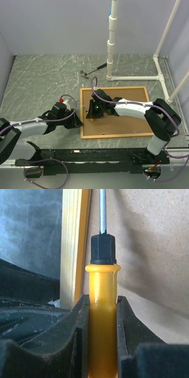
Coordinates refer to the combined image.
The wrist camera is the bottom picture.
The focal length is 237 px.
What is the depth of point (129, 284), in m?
0.163
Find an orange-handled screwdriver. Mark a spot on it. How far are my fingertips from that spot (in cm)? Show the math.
Where the fingertips would meet: pixel (105, 300), depth ≈ 14.9 cm
Orange-handled screwdriver: pixel (102, 321), depth ≈ 12.0 cm
Forward = object depth − fingertip depth = 12.0 − 14.9 = -2.9 cm
Right of the fingertips ≈ 0.0 cm
Down from the fingertips ≈ 0.7 cm
Distance = √(forward² + right² + down²) = √((-2.9)² + 0.0² + 0.7²) = 3.0 cm
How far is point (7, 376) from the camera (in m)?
0.035
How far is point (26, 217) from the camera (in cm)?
20.2
